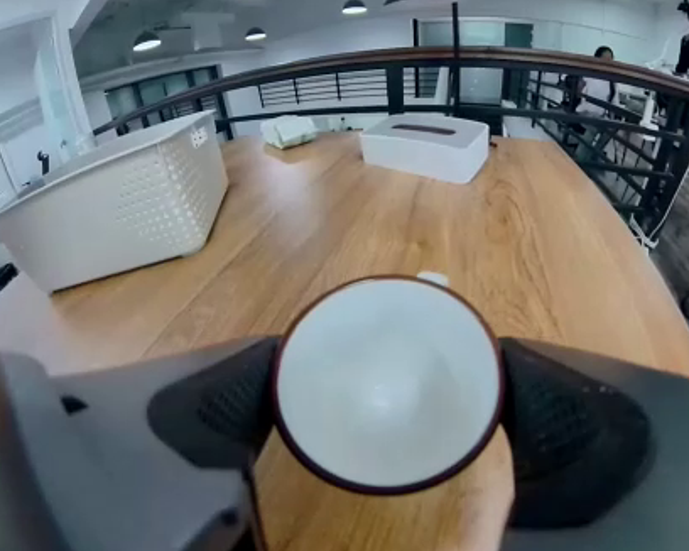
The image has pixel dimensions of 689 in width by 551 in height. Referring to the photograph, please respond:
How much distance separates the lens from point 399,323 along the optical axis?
0.092 metres

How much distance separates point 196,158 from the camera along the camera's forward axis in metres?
0.296

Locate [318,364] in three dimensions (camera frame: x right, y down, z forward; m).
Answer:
(-0.009, 0.031, 0.090)

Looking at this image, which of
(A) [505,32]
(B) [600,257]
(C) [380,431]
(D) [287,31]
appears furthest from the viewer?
(D) [287,31]

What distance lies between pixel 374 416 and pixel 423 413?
16 mm

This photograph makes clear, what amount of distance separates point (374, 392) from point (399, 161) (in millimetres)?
384

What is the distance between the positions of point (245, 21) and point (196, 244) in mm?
6704

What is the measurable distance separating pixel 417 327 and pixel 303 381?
4.3 centimetres

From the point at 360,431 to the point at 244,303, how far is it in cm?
18.6

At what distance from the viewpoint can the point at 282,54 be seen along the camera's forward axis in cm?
469.1

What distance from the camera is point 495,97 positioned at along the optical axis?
4044mm

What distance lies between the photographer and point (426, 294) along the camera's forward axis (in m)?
0.093

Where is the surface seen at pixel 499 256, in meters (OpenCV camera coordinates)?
(0.150, -0.014, 0.221)

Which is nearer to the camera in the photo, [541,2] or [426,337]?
[426,337]

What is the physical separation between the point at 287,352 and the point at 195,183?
0.979 ft

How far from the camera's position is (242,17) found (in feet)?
11.932

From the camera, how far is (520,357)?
0.071 m

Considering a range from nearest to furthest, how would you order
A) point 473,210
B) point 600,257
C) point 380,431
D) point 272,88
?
point 380,431
point 600,257
point 473,210
point 272,88

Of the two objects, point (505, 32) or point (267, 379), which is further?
point (505, 32)

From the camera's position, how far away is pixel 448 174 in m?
0.338

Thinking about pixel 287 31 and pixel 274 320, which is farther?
pixel 287 31

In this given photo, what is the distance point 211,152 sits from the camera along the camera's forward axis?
1.168 ft

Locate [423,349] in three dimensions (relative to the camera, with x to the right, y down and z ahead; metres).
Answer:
(0.026, 0.026, 0.086)
